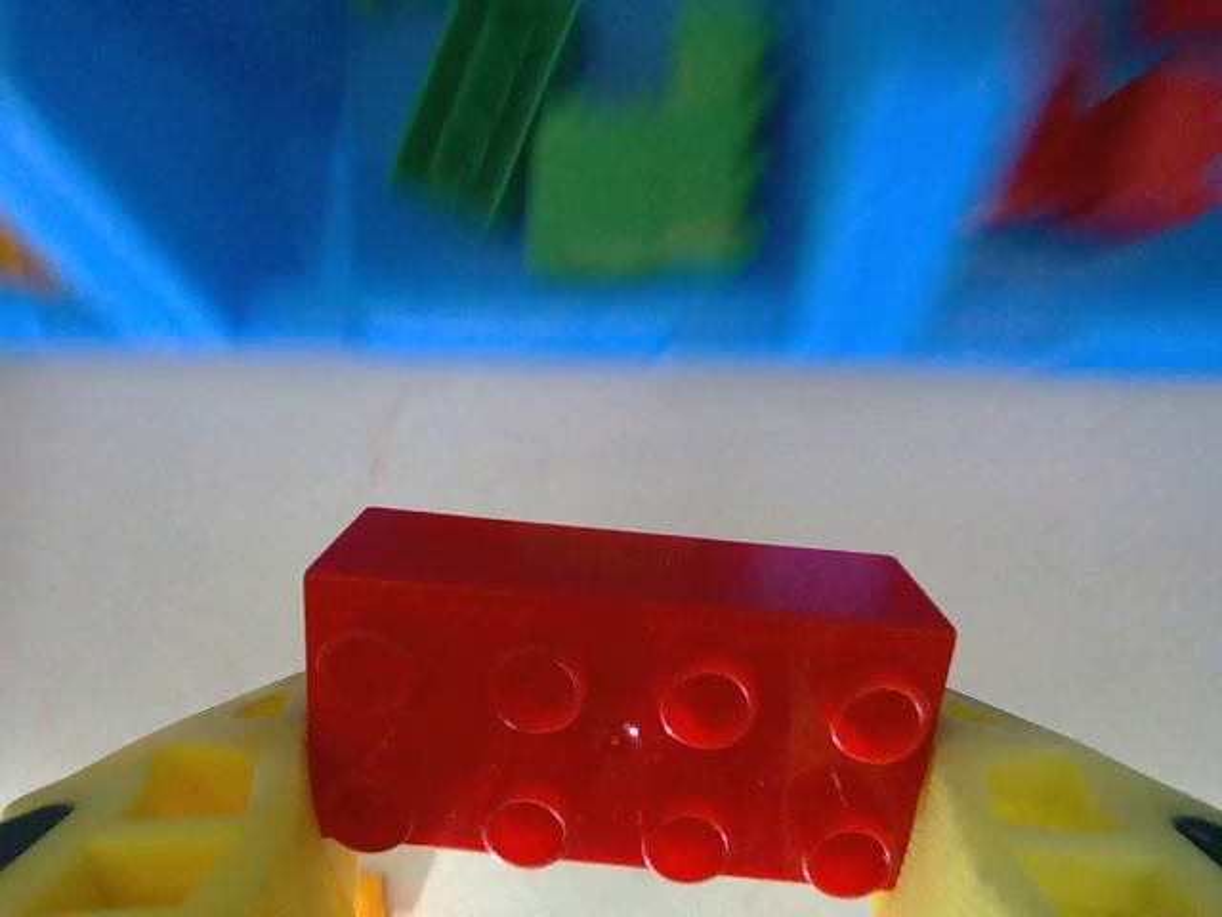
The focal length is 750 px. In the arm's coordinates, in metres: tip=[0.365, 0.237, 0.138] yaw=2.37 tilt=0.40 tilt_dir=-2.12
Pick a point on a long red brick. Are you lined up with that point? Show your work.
Long red brick: at (631, 648)
Going straight down, the gripper lands at: (618, 726)
Offset right in the picture ≈ 0.004 m
Offset up in the picture ≈ 0.018 m
Picture right, in the arm's axes = (cos(yaw), sin(yaw)) = (cos(2.37), sin(2.37)) = (-0.717, 0.697)
Picture up, in the arm's axes = (-sin(yaw), cos(yaw)) = (-0.697, -0.717)
Move = offset right * picture right + offset up * picture up = 0.004 * (-0.717, 0.697) + 0.018 * (-0.697, -0.717) = (-0.015, -0.010) m
Goal = tip + move = (0.365, 0.237) + (-0.015, -0.010) = (0.350, 0.227) m
Length of the move = sqrt((-0.015)^2 + (-0.010)^2) = 0.018 m
Lined up (within 0.02 m)? 0.018 < 0.02, so yes
